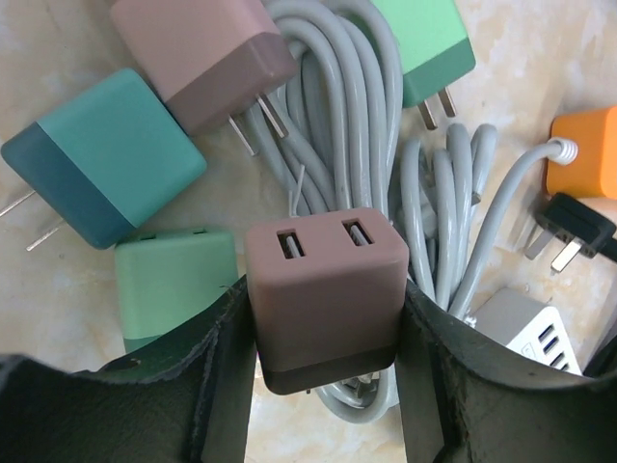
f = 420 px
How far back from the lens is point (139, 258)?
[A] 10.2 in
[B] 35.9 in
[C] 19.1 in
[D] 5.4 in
D
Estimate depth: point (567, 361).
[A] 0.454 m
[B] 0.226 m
B
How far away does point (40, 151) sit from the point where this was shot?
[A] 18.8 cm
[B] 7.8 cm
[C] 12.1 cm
C
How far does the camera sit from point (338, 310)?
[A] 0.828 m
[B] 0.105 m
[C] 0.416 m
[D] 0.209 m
B
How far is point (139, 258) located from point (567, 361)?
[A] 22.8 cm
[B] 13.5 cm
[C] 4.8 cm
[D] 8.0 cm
A
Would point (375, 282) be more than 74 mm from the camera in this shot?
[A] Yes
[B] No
A
